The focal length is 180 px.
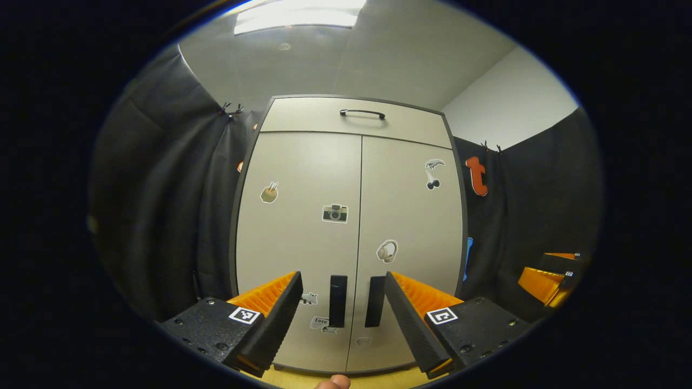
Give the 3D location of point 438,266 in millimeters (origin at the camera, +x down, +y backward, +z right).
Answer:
(149, -271, 177)

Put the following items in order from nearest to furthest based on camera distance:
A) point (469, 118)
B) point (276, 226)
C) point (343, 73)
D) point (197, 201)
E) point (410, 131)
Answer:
point (276, 226) < point (410, 131) < point (197, 201) < point (469, 118) < point (343, 73)

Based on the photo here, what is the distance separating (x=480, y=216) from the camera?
1.901 ft

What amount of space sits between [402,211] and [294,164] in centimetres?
22.6

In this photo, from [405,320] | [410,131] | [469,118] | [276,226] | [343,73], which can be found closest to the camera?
[405,320]

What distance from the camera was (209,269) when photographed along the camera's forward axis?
0.502 meters

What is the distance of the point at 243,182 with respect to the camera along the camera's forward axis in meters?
0.301

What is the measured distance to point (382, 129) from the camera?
352mm

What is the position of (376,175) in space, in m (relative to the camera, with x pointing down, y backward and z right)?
(-0.047, -0.317, 0.057)

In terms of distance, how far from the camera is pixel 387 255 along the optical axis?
10.85 inches

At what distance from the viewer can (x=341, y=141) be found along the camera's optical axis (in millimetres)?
337

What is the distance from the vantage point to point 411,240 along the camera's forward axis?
0.284 metres

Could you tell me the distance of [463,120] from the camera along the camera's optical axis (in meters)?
1.086

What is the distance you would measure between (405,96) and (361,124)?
152.6 cm

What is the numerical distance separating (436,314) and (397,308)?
0.044m

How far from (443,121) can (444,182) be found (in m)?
0.216

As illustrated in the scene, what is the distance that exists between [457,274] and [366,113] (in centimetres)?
45.8

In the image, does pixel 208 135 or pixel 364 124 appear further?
pixel 208 135

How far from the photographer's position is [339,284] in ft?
0.777

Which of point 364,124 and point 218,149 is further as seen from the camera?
point 218,149

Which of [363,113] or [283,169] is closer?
[283,169]

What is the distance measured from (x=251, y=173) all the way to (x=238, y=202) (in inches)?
2.81

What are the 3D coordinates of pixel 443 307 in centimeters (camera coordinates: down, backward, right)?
(7.7, -7.3, 6.1)
